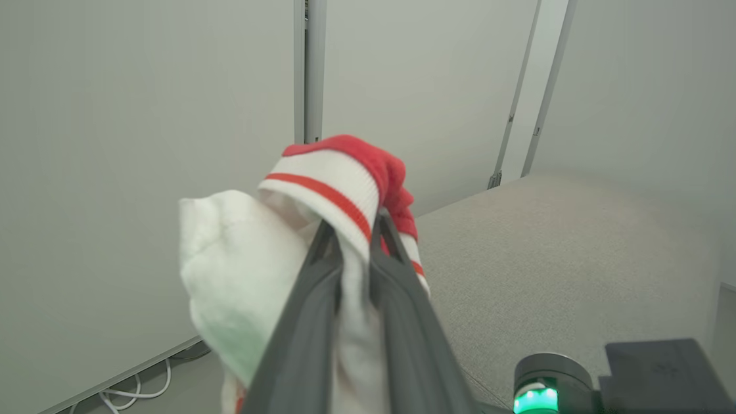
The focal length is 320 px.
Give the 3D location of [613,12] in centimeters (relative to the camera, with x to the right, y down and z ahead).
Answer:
(84.1, -66.7, 103.6)

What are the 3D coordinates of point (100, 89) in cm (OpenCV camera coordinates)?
(-39.8, -17.5, 45.2)

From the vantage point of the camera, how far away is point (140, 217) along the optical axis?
1.842 ft

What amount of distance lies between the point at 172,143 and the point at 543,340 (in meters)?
0.660

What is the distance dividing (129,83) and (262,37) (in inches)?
9.57

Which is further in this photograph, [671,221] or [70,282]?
[671,221]

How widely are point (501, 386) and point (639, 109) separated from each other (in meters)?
1.160

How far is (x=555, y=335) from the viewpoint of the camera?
44.2cm

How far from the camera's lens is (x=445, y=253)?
60.6 centimetres

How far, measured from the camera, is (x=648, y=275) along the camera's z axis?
0.588 metres

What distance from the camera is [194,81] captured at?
53.7 centimetres

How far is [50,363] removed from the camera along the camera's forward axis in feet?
1.773

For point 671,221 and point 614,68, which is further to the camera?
point 614,68

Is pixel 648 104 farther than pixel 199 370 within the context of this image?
Yes

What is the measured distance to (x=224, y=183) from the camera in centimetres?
64.5

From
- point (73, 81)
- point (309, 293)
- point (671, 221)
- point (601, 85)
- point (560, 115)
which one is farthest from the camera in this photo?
point (560, 115)

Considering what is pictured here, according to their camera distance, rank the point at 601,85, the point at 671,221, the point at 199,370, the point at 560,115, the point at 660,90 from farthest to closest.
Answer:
1. the point at 560,115
2. the point at 601,85
3. the point at 660,90
4. the point at 671,221
5. the point at 199,370

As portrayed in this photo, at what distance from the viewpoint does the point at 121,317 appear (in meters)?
0.602

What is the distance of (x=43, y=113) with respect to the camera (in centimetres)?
41.7

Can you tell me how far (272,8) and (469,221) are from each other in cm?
59.4

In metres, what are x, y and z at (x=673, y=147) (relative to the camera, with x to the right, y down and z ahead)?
(1.009, -0.195, 1.019)

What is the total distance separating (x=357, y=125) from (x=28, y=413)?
88.0 centimetres

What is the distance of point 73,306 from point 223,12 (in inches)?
22.47
